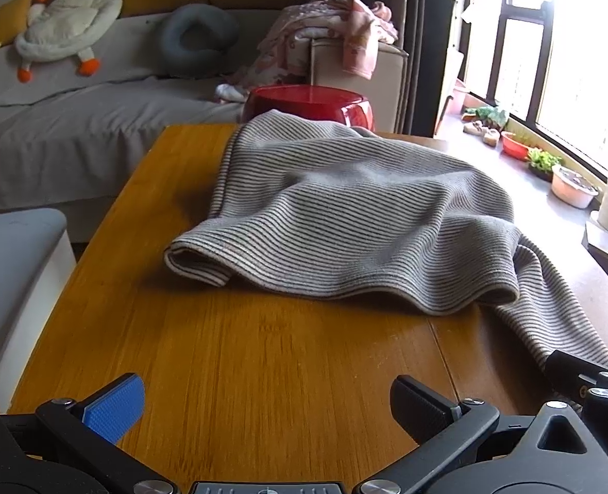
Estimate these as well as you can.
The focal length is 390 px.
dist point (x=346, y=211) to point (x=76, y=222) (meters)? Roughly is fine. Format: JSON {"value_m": 1.01}
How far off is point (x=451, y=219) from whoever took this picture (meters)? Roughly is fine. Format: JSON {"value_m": 0.33}
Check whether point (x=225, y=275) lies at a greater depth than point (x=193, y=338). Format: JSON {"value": true}
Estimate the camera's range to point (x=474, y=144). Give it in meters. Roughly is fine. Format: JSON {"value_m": 2.56}
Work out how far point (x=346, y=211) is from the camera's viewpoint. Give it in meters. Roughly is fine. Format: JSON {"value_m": 0.31}
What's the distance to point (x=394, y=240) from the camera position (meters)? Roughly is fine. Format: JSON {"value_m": 0.31}
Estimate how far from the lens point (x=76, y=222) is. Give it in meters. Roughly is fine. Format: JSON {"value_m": 1.02}
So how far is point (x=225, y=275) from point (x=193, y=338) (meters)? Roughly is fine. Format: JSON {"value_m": 0.05}
